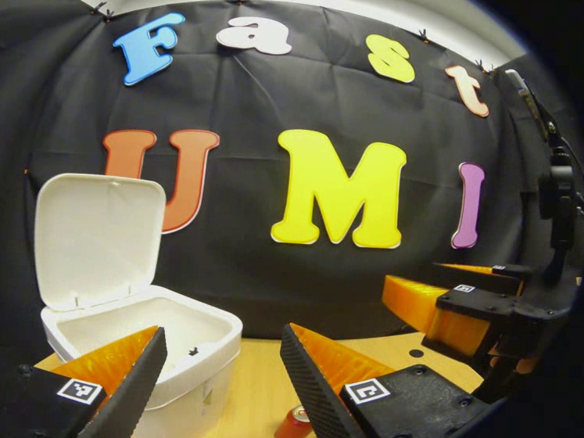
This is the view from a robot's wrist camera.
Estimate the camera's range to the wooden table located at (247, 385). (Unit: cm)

44.5

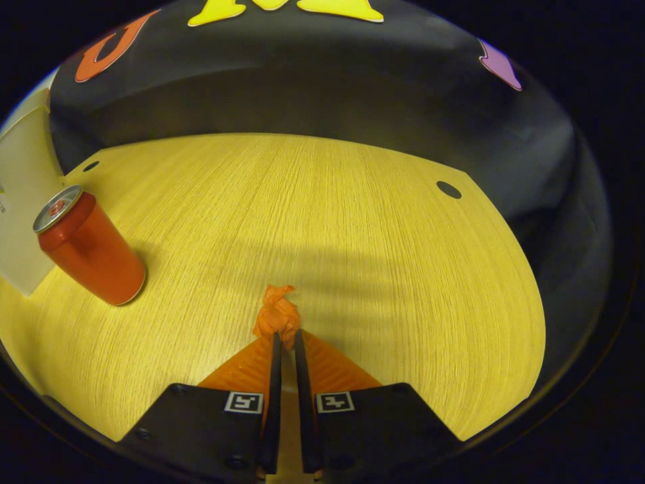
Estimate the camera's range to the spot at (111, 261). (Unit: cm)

9.9

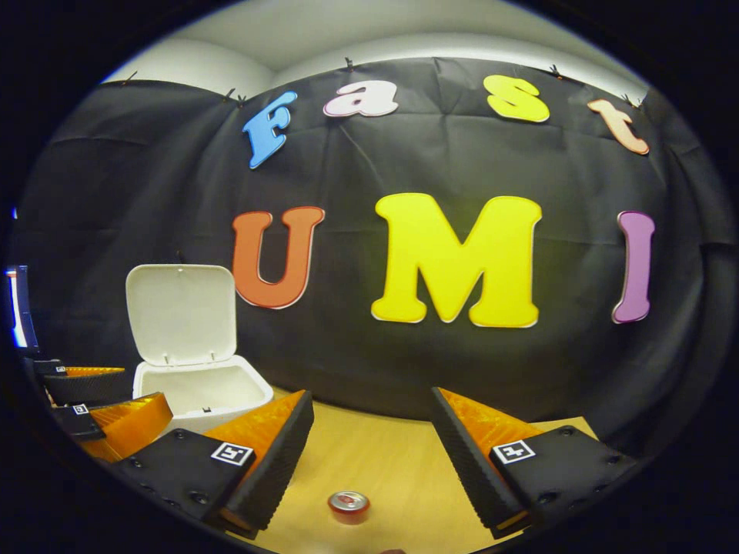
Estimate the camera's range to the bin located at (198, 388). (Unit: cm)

32.5

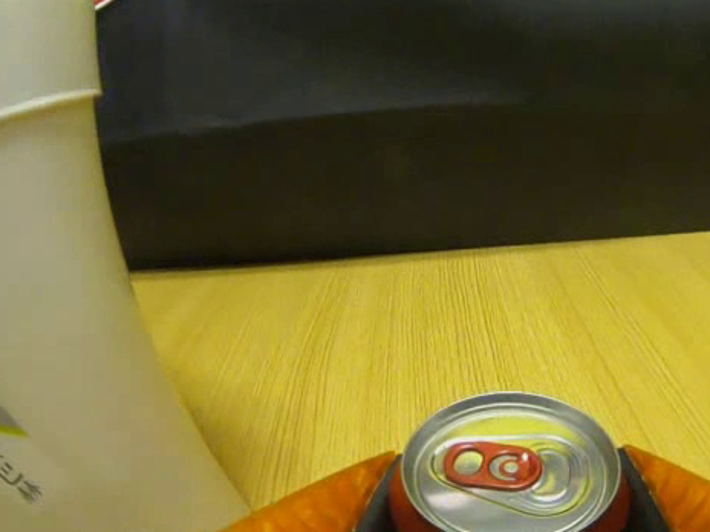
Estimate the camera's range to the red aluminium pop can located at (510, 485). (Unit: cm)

10.4

